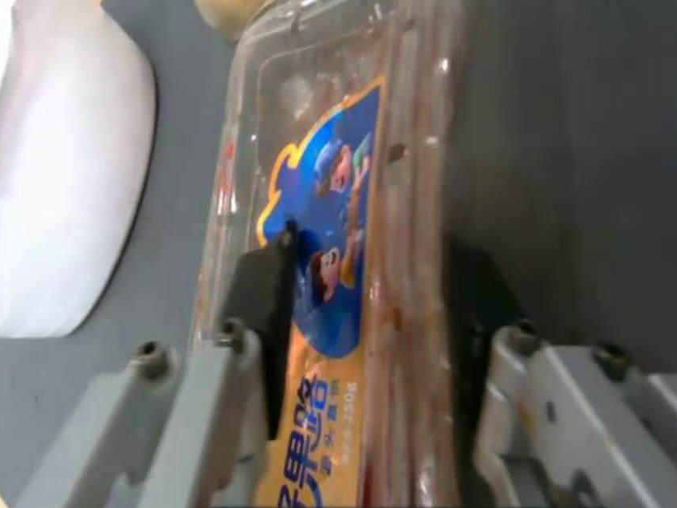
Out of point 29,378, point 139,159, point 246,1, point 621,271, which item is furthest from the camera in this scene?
point 29,378

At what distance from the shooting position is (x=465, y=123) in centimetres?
13.9

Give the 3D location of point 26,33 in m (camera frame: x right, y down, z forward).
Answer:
(-0.163, -0.087, 0.198)

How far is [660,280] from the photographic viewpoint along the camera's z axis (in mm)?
98

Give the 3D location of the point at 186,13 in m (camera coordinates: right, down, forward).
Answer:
(-0.115, -0.137, 0.290)

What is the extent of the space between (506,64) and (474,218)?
42 millimetres

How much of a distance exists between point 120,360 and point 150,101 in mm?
137

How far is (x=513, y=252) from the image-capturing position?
0.121 metres

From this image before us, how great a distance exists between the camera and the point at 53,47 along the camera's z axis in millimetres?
211

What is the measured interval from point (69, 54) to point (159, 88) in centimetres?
7.4

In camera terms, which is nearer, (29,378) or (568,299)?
(568,299)

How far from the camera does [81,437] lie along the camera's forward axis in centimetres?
6.7

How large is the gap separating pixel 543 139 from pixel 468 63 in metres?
0.037

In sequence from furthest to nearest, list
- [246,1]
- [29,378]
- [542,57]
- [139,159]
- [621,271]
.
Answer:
[29,378], [139,159], [246,1], [542,57], [621,271]

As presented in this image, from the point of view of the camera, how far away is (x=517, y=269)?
0.390ft

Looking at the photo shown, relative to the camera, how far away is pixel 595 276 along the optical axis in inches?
4.21

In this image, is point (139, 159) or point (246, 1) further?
point (139, 159)

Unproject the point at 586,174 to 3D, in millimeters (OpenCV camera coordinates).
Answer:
(72, -17, 113)

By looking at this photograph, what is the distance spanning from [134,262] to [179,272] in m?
0.057

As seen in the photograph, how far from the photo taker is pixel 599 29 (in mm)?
119

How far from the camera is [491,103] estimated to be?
0.134 m

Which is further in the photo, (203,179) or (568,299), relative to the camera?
(203,179)

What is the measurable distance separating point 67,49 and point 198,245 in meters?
0.114
